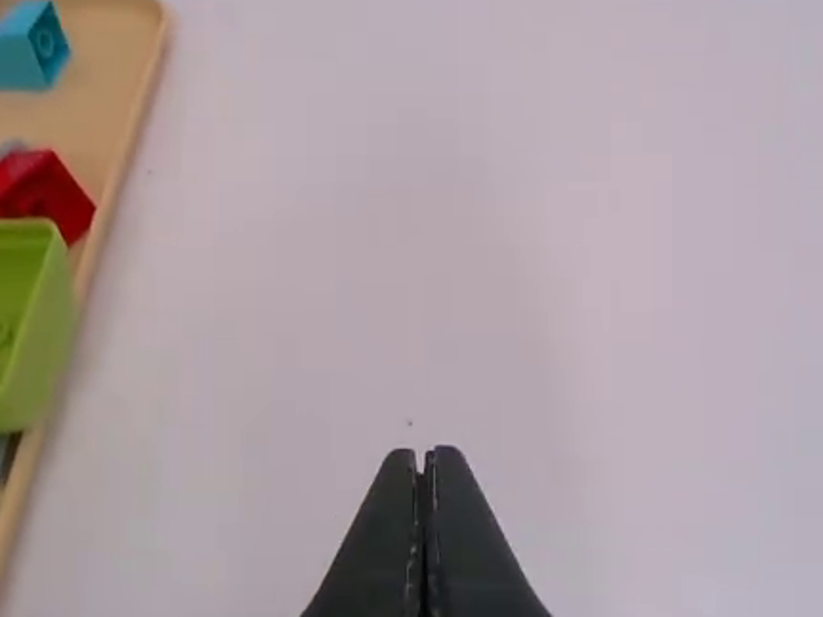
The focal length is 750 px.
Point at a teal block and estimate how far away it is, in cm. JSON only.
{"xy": [25, 58], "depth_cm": 33.4}
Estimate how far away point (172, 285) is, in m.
0.274
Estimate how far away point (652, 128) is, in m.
0.335
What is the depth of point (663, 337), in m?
0.261
